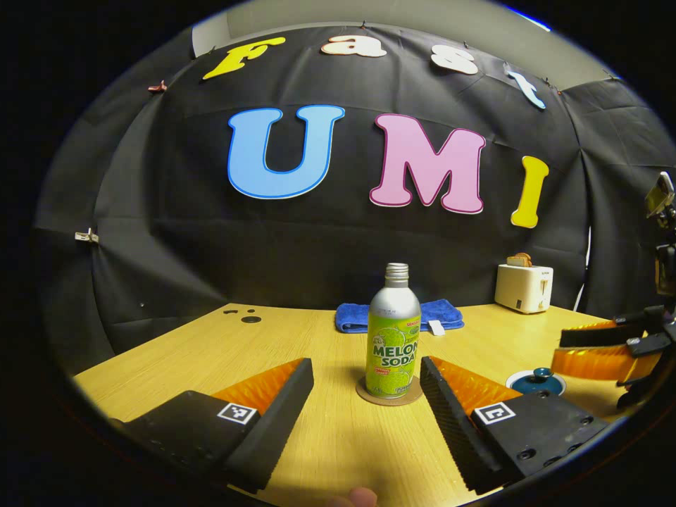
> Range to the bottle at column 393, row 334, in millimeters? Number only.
225
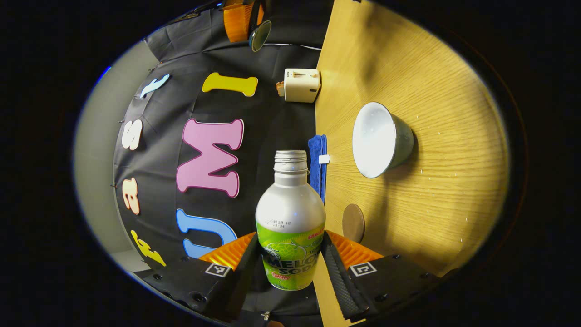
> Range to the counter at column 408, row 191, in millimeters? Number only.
121
